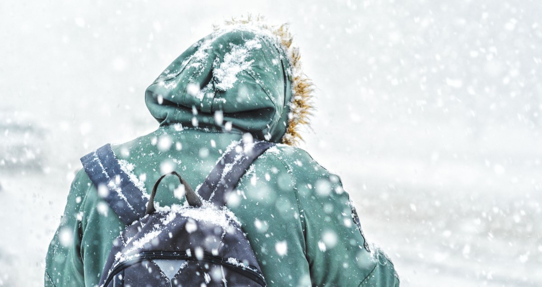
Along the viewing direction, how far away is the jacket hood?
1027 mm
